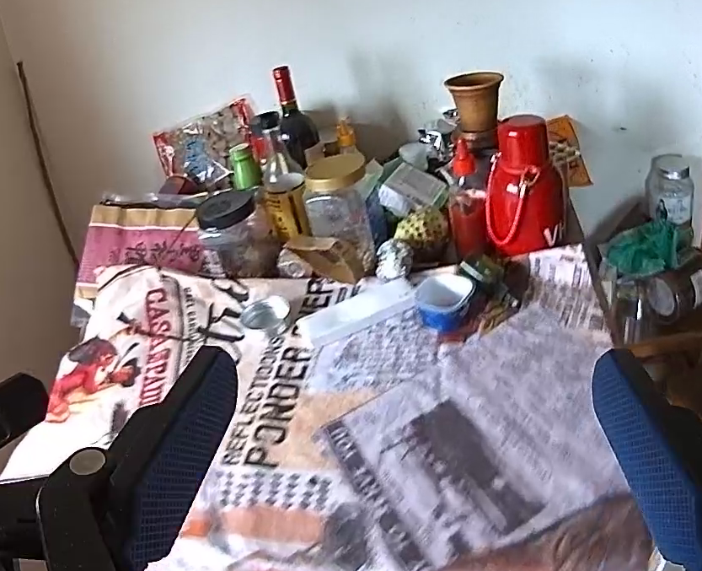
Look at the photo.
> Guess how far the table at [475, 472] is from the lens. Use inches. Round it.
approx. 18 inches
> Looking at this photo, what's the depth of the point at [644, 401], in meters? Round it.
approx. 0.09 meters
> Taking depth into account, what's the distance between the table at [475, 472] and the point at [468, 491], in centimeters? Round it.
approx. 2 centimeters
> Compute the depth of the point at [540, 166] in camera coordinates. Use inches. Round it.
approx. 23 inches
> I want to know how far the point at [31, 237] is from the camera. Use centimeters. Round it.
approx. 111 centimeters
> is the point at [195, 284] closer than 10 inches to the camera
no
